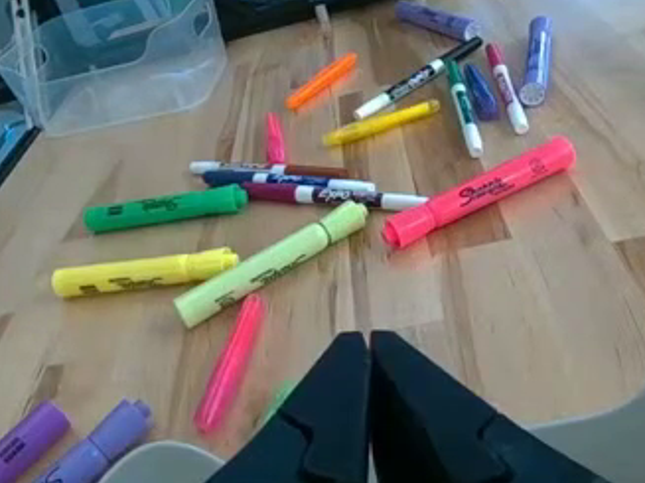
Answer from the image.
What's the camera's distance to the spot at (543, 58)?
46.5 centimetres.
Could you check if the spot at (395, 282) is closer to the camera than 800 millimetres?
Yes.
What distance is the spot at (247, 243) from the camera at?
39.8 centimetres.
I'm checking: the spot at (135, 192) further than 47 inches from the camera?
No.
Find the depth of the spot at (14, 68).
65.9 centimetres.
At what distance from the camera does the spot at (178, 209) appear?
43.1 centimetres.
